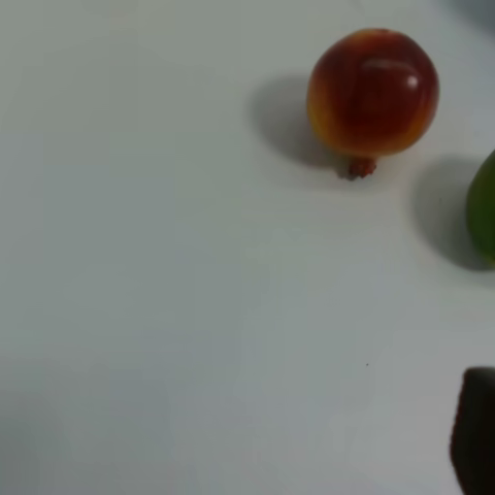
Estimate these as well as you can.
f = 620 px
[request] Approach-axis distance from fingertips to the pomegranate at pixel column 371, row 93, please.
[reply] 10.8 in.
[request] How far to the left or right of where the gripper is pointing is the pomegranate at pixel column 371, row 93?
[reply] About 4.4 in right.
